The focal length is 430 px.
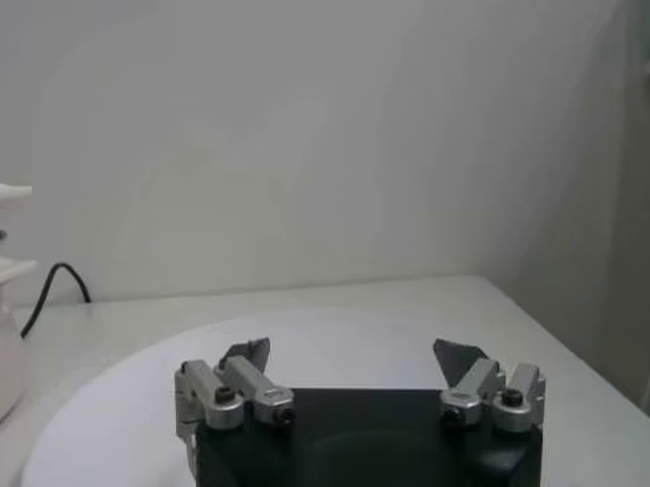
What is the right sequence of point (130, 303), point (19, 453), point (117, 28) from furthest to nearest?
1. point (130, 303)
2. point (117, 28)
3. point (19, 453)

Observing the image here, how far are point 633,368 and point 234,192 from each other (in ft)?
2.307

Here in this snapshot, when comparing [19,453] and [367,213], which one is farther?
[367,213]

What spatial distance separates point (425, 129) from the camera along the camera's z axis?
0.616 metres

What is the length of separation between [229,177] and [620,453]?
535 millimetres

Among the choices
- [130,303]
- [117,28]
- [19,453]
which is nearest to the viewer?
[19,453]

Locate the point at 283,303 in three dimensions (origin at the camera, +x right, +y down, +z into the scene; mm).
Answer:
(-56, 83, 602)

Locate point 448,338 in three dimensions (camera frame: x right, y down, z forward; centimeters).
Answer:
(13.1, 10.1, 45.8)

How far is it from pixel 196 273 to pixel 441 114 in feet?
1.405

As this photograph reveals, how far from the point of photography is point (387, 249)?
653 millimetres

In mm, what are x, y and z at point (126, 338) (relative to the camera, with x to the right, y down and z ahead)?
(-239, 114, 525)

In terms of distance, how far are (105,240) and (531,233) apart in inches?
25.22

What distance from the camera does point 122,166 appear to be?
0.625 meters

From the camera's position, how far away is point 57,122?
0.615m

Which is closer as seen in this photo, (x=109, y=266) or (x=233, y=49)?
(x=233, y=49)

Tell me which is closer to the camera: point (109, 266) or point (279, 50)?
point (279, 50)

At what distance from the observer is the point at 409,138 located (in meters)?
0.619

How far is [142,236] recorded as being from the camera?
0.646 metres

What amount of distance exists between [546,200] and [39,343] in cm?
71.1

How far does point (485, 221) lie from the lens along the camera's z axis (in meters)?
0.646

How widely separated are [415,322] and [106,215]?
46.6 centimetres

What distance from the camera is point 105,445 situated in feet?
0.981

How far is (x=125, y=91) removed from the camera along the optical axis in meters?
0.603
